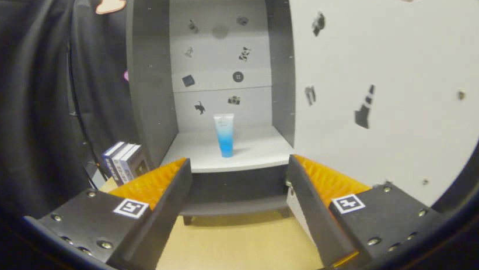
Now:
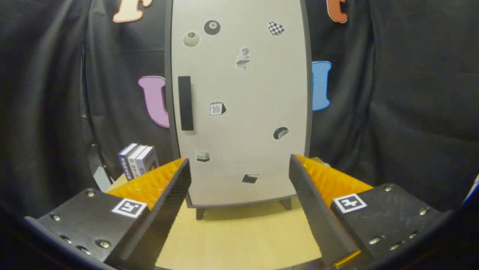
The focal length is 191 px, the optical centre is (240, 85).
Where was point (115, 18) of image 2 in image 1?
[98, 10]
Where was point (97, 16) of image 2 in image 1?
[82, 9]
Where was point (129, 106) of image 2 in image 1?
[117, 103]
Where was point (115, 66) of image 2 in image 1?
[100, 60]
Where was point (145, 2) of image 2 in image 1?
out of view
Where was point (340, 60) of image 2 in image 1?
hidden
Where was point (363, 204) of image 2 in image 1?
on the gripper
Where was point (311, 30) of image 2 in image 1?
hidden
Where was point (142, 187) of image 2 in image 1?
on the gripper
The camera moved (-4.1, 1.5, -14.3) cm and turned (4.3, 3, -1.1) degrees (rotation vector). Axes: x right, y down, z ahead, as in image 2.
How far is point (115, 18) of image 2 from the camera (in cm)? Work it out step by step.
Match in image 1: (98, 10)
Lens distortion: too large to triangulate
Estimated depth ≈ 79.2 cm
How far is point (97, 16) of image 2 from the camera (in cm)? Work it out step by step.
Match in image 1: (82, 9)
Lens distortion: too large to triangulate
Estimated depth ≈ 77.0 cm
